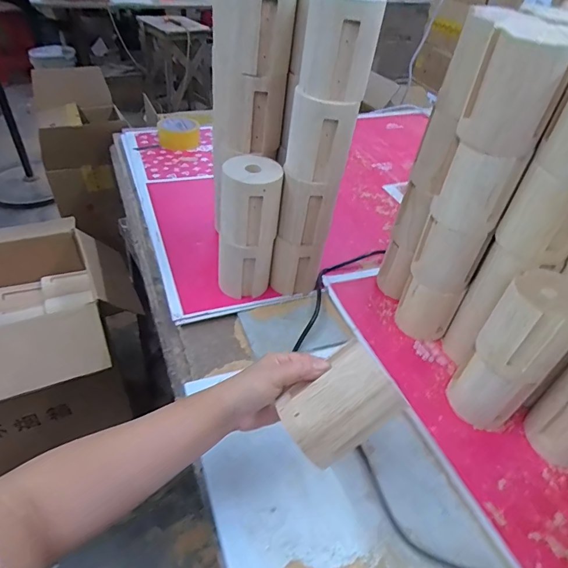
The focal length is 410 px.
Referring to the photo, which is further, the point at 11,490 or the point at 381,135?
the point at 381,135

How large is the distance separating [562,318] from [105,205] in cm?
120.7

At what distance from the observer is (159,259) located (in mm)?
678

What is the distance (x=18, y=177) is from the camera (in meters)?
2.110

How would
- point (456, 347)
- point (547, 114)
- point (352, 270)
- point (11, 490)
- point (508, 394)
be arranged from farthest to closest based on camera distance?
1. point (352, 270)
2. point (456, 347)
3. point (508, 394)
4. point (547, 114)
5. point (11, 490)

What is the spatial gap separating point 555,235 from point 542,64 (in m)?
0.168

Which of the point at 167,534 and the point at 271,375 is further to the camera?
the point at 167,534

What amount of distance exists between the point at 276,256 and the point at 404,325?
0.216 m

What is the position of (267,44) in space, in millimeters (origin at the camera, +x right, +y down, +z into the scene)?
(-20, -290, 497)

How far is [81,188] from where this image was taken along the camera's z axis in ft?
3.864

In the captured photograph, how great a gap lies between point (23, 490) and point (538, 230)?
0.524 meters

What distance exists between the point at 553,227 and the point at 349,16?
0.984 feet

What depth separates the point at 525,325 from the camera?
406 millimetres

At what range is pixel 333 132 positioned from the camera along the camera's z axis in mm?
494

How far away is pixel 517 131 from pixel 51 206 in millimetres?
2017

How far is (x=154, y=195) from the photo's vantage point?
848mm

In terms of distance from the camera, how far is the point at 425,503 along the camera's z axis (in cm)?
44.0

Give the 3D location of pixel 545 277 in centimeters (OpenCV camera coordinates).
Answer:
(28.1, -0.7, 44.1)

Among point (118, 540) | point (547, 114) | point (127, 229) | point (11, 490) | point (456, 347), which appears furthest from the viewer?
point (118, 540)

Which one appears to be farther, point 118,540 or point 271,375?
point 118,540

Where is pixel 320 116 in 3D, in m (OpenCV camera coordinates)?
(0.042, -0.194, 0.477)

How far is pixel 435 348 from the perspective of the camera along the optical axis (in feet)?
1.974

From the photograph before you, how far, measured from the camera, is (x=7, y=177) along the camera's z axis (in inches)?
84.25
